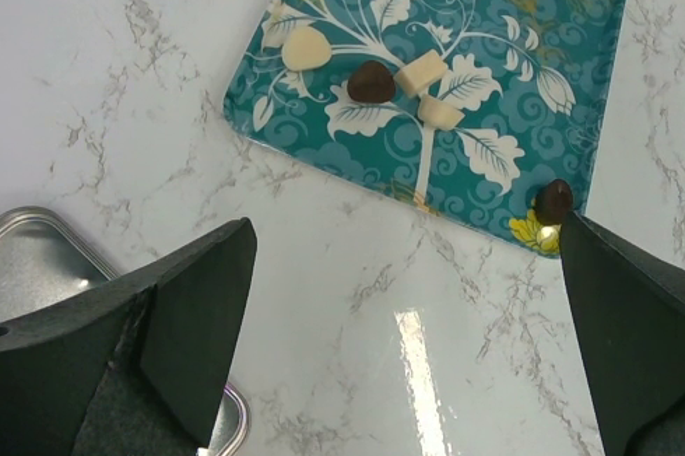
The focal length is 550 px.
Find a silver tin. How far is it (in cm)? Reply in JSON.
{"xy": [24, 260], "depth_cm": 30.4}
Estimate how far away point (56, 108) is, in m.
0.333
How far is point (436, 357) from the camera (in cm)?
35.8
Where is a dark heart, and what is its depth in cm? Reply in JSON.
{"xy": [369, 81], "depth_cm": 37.1}
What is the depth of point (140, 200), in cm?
33.2
